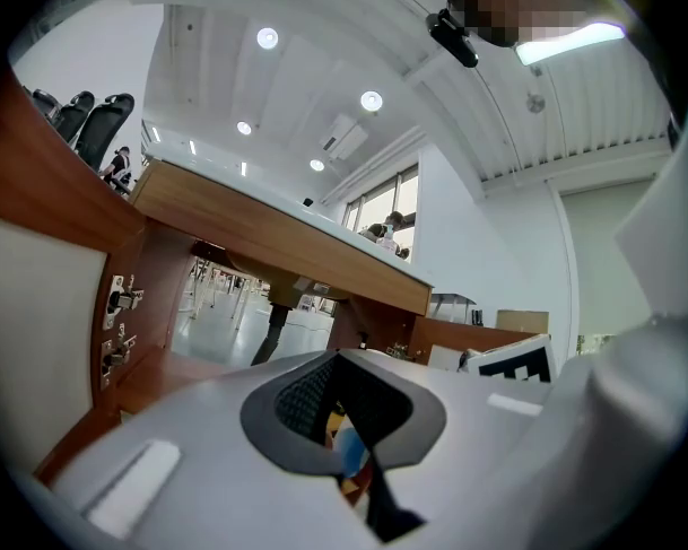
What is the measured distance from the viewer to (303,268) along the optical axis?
0.226m

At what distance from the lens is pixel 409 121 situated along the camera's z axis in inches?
134.91

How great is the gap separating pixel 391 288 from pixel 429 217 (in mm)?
3154

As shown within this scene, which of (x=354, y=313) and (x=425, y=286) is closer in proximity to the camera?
(x=425, y=286)

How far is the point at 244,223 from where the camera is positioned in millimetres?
183

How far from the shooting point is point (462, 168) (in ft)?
5.694

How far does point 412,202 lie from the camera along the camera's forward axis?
3762 mm

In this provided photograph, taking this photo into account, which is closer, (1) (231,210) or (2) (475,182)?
(1) (231,210)

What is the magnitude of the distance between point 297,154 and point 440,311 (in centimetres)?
659.3

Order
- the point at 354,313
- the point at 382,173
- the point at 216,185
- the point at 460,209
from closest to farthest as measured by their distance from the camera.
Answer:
1. the point at 216,185
2. the point at 354,313
3. the point at 460,209
4. the point at 382,173

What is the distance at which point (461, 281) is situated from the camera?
7.050 feet

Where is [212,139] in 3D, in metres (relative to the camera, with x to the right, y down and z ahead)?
(-5.056, -5.254, 4.396)

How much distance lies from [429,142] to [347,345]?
4.985 meters

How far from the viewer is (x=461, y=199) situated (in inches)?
94.70

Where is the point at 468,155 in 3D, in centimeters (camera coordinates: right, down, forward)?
(170.2, -158.3, 171.7)

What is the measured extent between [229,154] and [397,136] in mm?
6307

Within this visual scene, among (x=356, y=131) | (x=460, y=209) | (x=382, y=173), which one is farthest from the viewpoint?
(x=382, y=173)

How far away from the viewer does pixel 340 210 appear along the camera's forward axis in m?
6.351

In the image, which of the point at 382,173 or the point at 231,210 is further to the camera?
the point at 382,173

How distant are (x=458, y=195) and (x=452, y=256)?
1125mm

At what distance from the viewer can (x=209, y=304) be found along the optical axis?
1.442 meters

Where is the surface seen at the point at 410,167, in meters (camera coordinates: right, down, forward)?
(1.922, -3.013, 4.167)

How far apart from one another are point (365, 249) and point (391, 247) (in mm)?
292
